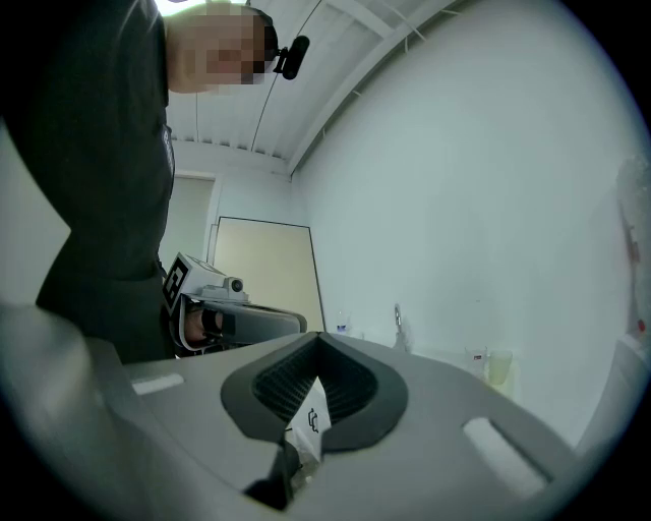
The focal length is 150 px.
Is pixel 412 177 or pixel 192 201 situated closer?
pixel 412 177

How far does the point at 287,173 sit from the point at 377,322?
214.7 cm

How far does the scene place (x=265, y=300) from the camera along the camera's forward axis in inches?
46.15

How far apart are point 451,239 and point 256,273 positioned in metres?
1.301

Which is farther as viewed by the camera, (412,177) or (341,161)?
(341,161)

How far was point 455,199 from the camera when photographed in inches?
20.12

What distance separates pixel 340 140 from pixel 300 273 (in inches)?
51.04

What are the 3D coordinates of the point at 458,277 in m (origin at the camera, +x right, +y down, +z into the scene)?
(0.547, 0.077, 0.502)

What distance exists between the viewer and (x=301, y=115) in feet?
4.345

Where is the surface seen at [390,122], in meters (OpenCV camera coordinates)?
(0.439, -0.890, 0.765)

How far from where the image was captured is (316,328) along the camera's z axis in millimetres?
1279

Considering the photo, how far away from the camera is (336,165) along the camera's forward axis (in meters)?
1.256

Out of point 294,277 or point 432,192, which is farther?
point 294,277

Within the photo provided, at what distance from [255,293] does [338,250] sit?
0.738 m

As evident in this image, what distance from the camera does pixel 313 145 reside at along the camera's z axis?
5.517ft

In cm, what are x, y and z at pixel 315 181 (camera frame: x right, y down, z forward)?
(-7.8, -83.0, 156.0)

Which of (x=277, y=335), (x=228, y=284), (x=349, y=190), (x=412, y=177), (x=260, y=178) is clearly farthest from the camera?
(x=260, y=178)

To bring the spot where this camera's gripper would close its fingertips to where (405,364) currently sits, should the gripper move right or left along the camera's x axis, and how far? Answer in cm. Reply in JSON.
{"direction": "right", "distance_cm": 4.7}

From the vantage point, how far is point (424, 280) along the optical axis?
0.626 metres

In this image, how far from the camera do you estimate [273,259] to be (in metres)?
1.325

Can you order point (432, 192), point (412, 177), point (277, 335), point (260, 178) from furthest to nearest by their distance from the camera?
point (260, 178), point (412, 177), point (432, 192), point (277, 335)

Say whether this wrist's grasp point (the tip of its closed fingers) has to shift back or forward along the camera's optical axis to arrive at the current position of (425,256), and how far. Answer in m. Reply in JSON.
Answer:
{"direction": "forward", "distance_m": 0.523}

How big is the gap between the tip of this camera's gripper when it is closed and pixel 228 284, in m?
0.150

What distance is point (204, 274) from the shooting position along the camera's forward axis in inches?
6.62

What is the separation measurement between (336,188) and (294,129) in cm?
108.0

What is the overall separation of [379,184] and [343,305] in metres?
0.861

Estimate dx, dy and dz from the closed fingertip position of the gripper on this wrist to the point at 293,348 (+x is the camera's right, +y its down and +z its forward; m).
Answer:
(-0.010, 0.000, -0.025)
